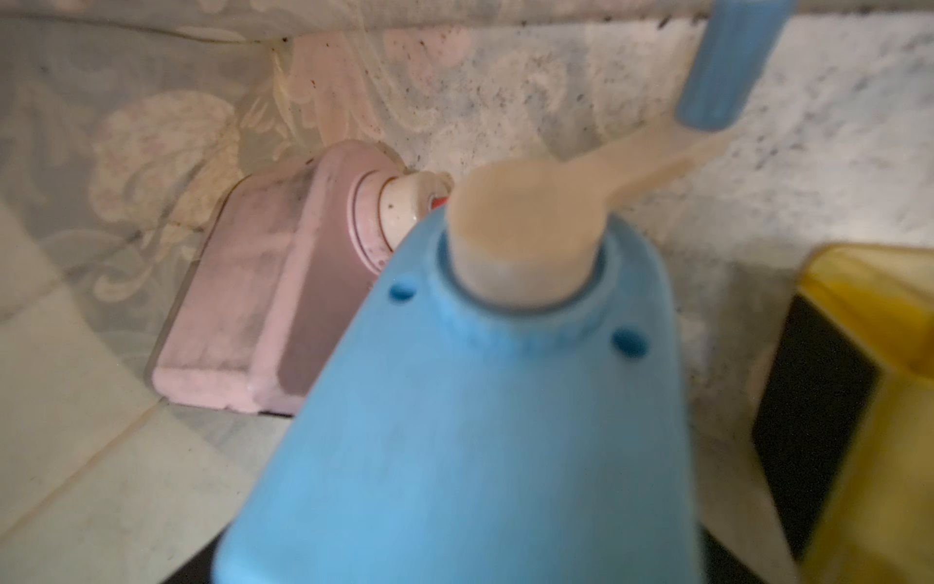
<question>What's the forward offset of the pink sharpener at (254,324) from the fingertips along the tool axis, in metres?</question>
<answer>about 0.010 metres</answer>
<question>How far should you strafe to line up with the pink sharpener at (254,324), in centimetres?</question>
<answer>5.5 centimetres left</answer>
